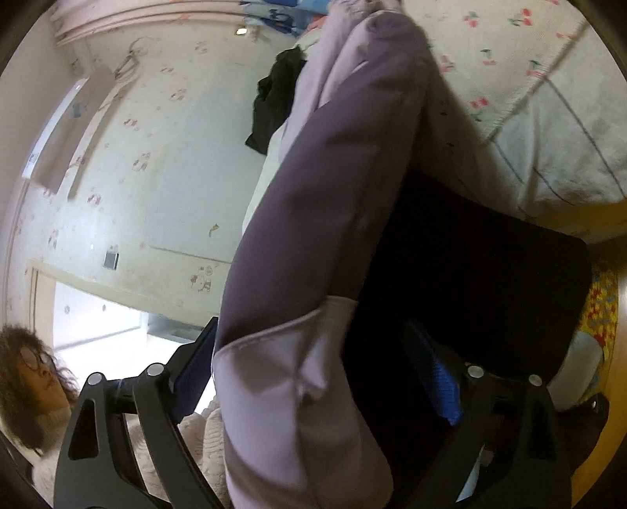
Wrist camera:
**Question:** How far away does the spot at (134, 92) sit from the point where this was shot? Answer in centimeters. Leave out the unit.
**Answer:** 108.8

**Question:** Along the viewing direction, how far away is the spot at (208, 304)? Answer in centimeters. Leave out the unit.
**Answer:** 109.9

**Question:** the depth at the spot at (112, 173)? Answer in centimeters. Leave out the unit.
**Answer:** 101.5

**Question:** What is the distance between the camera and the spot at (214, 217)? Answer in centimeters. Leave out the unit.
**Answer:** 114.7

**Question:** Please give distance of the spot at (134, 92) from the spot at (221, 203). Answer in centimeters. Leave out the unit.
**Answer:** 123.0

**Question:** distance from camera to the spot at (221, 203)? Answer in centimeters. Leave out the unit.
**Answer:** 116.2

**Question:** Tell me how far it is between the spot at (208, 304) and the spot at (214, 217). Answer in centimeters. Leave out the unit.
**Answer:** 43.5

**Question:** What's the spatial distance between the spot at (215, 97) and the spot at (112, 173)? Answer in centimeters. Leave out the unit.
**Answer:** 78.5

